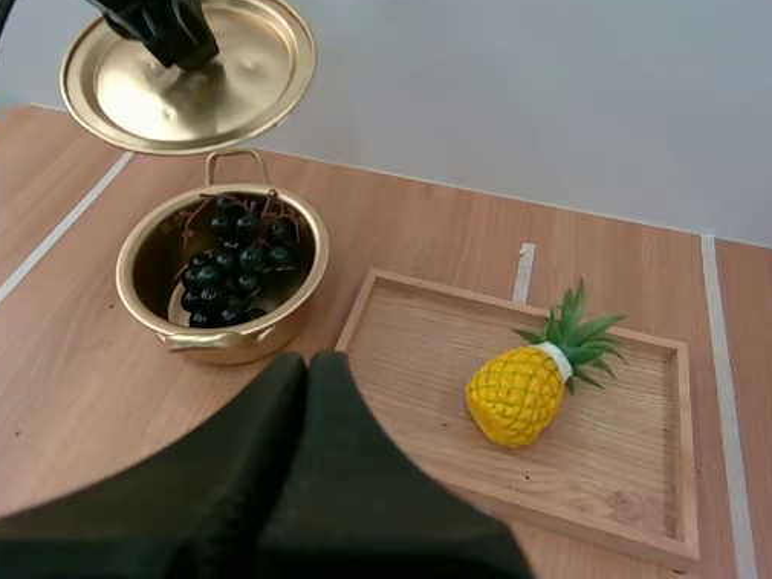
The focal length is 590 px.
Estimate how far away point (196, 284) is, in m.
0.479
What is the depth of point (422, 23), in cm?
50.3
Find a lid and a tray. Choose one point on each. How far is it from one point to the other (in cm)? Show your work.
Lid: pixel (144, 106), depth ≈ 38.9 cm
Tray: pixel (606, 478), depth ≈ 40.0 cm
Difference in the image plane ≈ 39.9 cm
Depth difference = 40.0 - 38.9 = 1.1 cm
Total distance = sqrt(difference in the image plane^2 + depth difference^2) = sqrt(39.9^2 + 1.1^2) = 39.9 cm
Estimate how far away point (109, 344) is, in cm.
49.2
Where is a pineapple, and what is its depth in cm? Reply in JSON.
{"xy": [514, 396], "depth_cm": 38.5}
